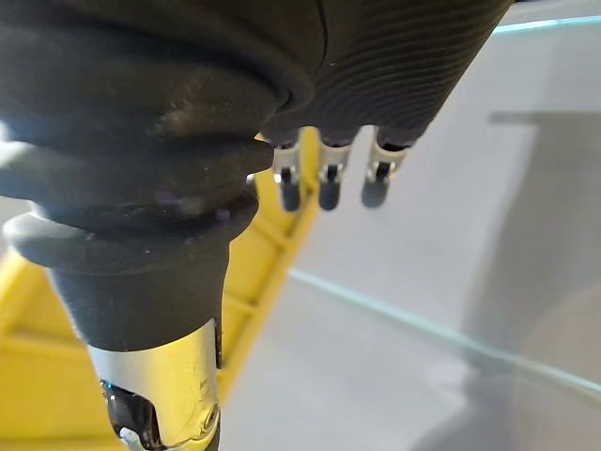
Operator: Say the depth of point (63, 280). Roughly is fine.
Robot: Approx. 0.05 metres.
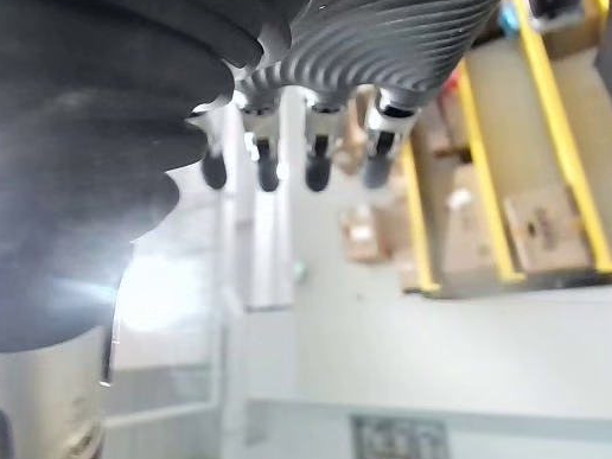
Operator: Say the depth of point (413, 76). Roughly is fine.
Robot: Approx. 0.09 metres.
